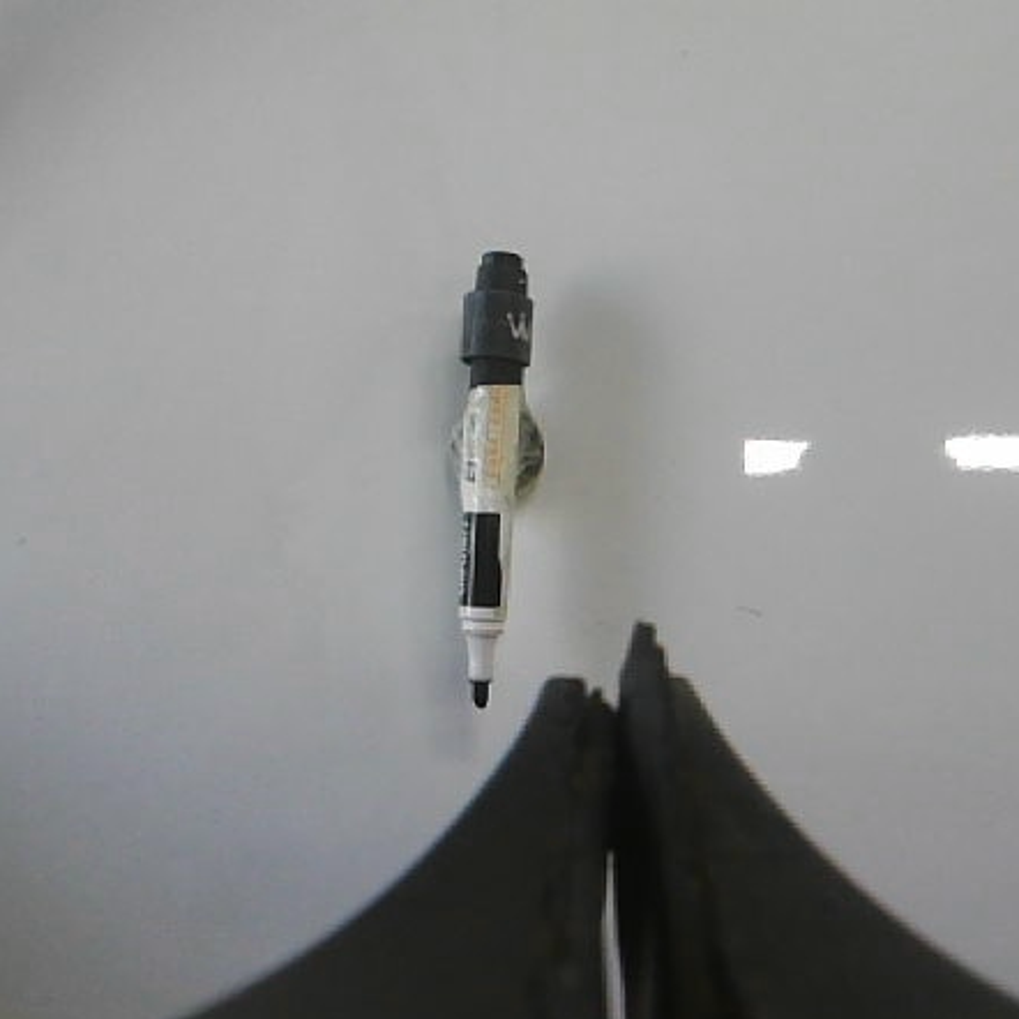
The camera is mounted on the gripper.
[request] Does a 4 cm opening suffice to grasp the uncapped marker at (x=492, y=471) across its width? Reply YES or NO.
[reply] YES
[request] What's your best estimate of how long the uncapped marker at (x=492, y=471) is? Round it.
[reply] Around 0.13 m long.
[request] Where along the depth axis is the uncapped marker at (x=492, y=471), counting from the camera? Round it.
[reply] Estimated at 0.34 m.
